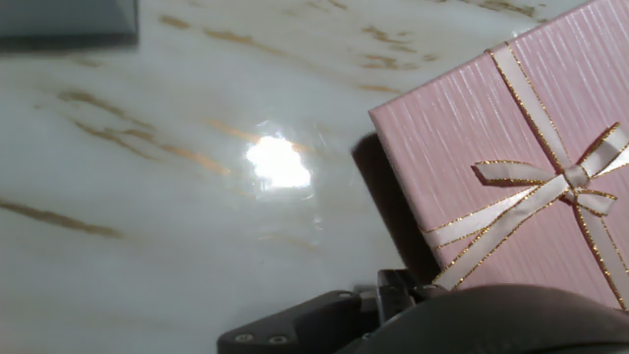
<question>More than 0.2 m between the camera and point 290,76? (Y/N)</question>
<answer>Y</answer>
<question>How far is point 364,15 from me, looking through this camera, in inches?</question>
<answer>12.0 in</answer>
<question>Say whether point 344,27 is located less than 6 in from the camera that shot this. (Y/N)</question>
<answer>N</answer>
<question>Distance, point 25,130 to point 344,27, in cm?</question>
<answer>21.1 cm</answer>
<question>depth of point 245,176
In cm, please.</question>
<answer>28.0 cm</answer>
